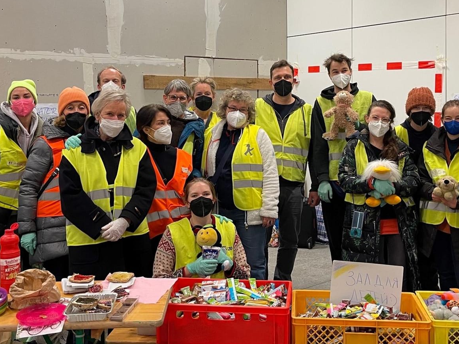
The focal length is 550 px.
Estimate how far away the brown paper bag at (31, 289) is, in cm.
217.8
